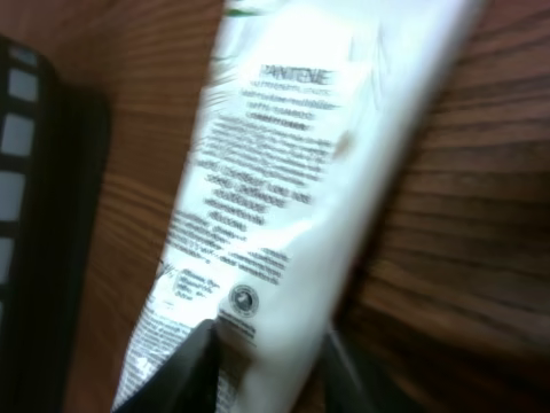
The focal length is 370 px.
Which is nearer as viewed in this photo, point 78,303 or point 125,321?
point 125,321

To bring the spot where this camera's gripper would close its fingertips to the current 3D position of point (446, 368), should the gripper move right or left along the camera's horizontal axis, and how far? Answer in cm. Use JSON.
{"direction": "right", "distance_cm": 4.4}

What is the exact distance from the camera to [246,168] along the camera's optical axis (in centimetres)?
11.1

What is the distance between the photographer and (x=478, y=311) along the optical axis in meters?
0.091

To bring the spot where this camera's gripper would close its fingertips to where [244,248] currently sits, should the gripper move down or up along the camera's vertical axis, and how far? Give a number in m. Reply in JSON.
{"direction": "up", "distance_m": 0.023}

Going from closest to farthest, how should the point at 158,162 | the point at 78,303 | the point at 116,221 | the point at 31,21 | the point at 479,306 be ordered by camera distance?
the point at 479,306
the point at 158,162
the point at 116,221
the point at 78,303
the point at 31,21

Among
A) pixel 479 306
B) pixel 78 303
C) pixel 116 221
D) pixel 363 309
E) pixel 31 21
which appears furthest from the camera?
pixel 31 21

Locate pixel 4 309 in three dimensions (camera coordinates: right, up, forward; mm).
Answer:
(-154, -58, 208)

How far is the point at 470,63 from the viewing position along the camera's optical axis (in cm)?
9.8

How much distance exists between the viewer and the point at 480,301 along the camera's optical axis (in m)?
0.090

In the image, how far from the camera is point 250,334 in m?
0.099

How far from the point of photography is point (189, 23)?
0.632 feet

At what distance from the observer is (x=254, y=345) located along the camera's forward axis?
0.099 meters

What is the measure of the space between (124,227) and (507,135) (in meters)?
0.195

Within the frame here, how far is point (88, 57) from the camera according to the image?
0.942 feet

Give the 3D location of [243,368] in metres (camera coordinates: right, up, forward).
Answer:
(-0.008, -0.044, 0.100)

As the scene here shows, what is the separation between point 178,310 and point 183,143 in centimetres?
9.8

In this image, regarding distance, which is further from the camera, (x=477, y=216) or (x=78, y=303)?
(x=78, y=303)

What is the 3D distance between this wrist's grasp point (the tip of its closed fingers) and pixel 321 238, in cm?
3.0

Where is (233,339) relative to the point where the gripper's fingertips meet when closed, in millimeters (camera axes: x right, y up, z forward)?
(-10, -1, 5)

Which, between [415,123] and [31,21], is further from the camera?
[31,21]

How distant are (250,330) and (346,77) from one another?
0.242 feet

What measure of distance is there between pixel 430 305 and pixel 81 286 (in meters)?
0.229

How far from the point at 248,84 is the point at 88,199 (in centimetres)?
17.2

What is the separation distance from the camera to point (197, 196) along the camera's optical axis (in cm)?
11.8

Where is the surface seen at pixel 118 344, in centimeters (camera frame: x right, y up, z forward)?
(-8.8, -7.8, 20.8)

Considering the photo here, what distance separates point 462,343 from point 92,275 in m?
0.223
